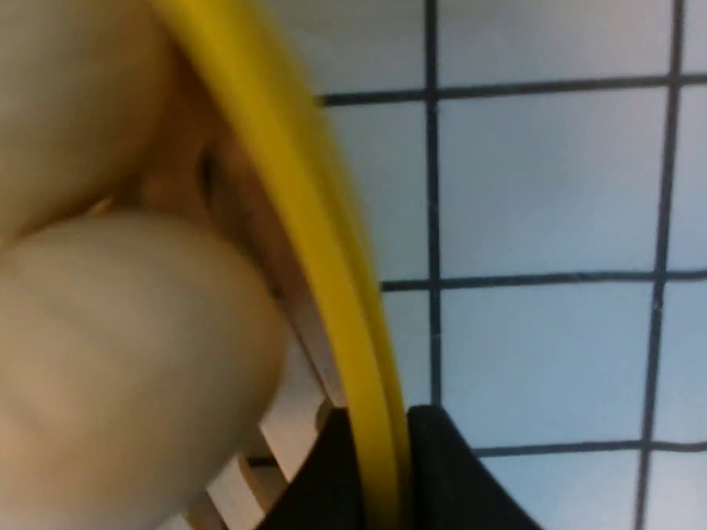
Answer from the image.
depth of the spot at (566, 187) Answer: 14.6cm
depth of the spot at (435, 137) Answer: 14.4cm
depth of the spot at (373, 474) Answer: 8.6cm
